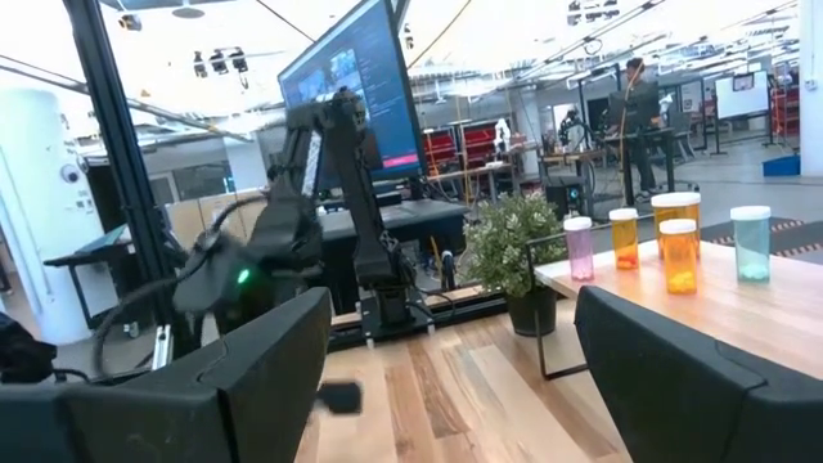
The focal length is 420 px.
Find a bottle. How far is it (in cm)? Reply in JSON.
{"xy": [750, 217], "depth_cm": 34.4}
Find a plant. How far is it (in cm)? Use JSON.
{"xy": [518, 220], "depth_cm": 58.4}
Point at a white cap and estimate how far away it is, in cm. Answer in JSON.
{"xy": [682, 225], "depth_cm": 34.6}
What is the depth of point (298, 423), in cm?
8.4
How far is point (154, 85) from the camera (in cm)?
441.1
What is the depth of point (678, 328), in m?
0.079
